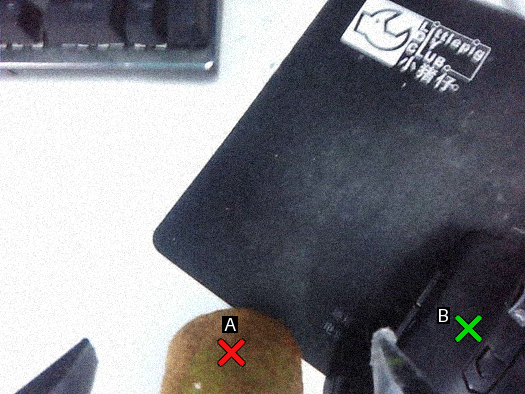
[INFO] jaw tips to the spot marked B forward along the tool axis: 36 millimeters
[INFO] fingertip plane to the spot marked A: 23 millimeters
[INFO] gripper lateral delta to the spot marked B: right: 86 millimeters
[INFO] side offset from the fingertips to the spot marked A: left: 4 millimeters
